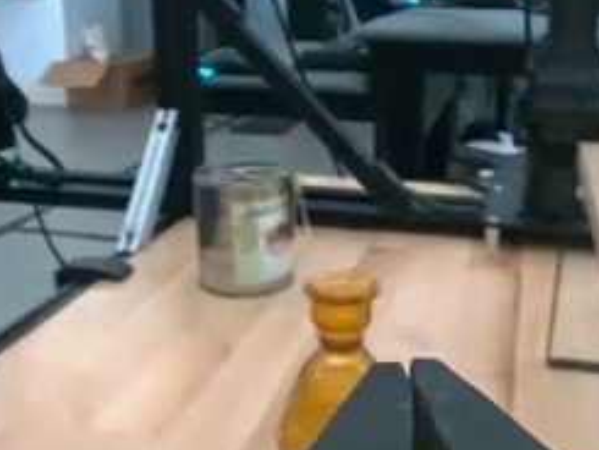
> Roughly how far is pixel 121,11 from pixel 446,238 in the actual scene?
Looks like 5.971 meters.
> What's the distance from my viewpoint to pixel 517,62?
Its depth is about 1.165 meters.
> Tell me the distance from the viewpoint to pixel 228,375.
Roughly 0.503 meters from the viewpoint.
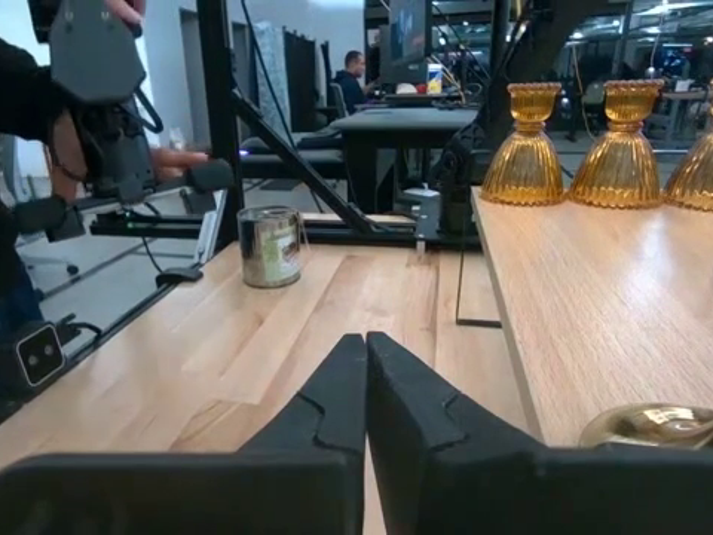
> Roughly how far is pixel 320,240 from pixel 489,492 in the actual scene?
Looks like 0.742 meters.
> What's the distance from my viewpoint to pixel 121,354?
Its depth is about 0.463 meters.
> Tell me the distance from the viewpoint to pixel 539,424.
Roughly 0.152 meters from the viewpoint.
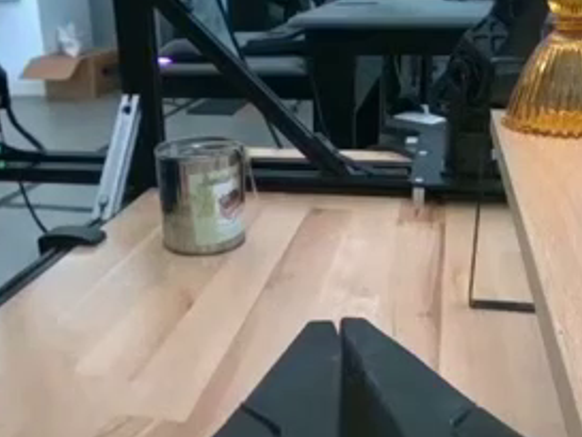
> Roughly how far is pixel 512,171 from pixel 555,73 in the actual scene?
Looks like 0.104 meters.
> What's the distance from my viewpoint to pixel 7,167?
Its depth is about 0.859 meters.
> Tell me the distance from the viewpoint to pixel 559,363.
Roughly 0.183 meters from the viewpoint.
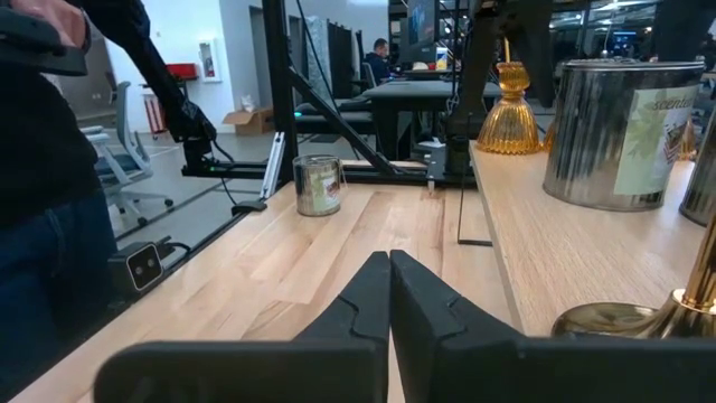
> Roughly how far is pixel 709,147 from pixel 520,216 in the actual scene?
Looks like 0.109 meters.
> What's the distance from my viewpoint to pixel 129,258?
Its depth is about 0.400 meters.
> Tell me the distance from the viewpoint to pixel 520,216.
Roughly 0.239 meters from the viewpoint.
